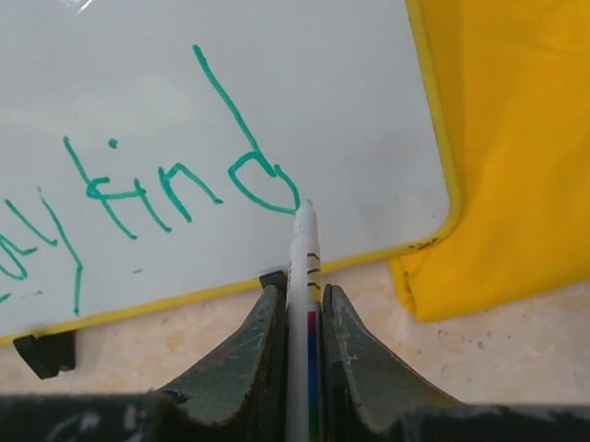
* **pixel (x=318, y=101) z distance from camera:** 22.6 centimeters
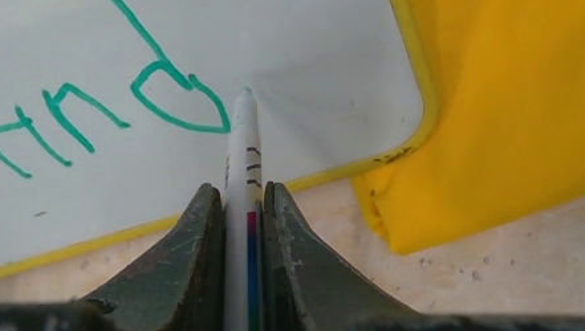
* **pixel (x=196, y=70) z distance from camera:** 20.3 centimeters
